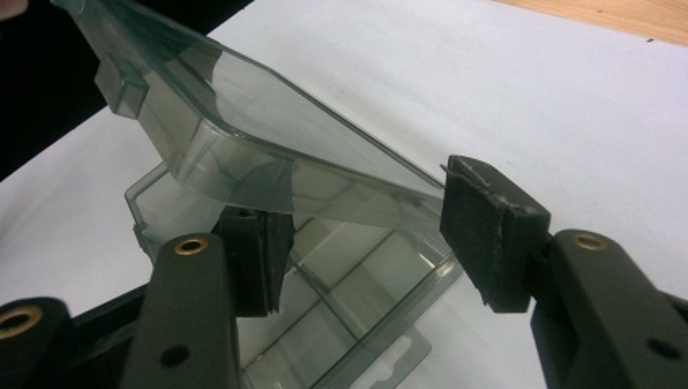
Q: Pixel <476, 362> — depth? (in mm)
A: about 164 mm
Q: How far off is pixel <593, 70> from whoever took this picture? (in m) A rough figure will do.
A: about 0.23 m
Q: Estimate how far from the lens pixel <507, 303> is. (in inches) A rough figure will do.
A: about 3 in
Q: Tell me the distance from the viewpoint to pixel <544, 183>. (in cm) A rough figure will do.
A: about 20 cm
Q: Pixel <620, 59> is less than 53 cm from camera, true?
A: yes
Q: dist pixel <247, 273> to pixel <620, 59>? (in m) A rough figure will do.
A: about 0.27 m
